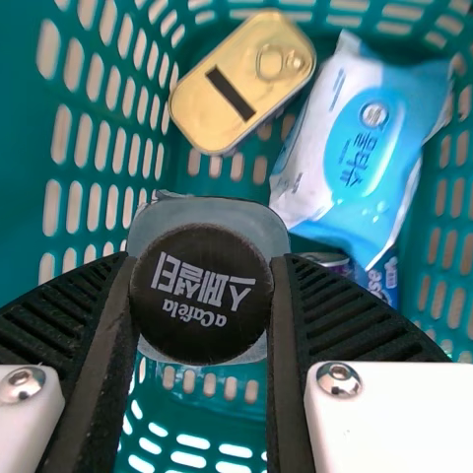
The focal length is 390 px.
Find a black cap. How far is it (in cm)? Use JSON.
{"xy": [202, 283], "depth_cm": 10.5}
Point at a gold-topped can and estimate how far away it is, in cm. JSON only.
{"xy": [263, 63], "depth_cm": 25.4}
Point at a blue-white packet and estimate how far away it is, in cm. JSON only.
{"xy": [346, 169], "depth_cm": 25.6}
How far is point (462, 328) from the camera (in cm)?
22.5
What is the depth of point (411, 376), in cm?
6.7
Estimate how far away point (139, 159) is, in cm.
25.1
